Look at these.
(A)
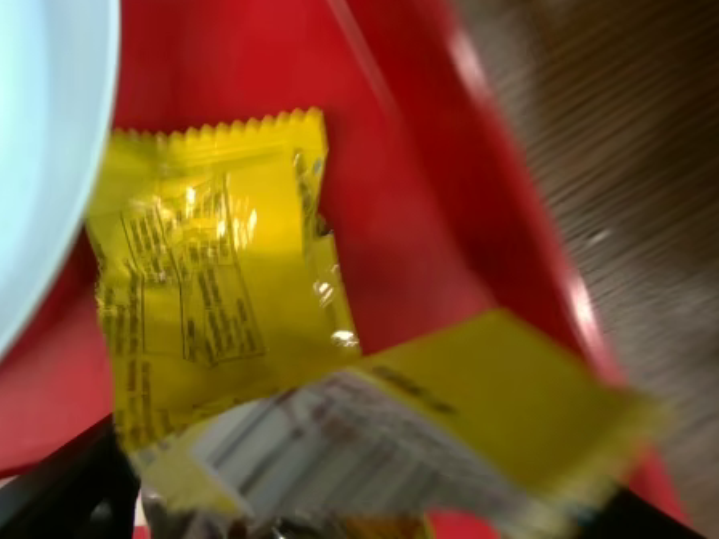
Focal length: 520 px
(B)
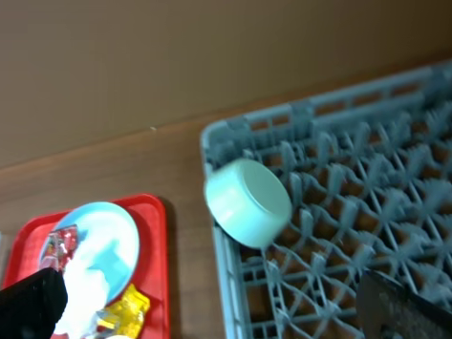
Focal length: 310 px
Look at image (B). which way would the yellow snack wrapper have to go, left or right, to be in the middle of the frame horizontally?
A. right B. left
A. right
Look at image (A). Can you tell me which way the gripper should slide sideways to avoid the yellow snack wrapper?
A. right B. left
A. right
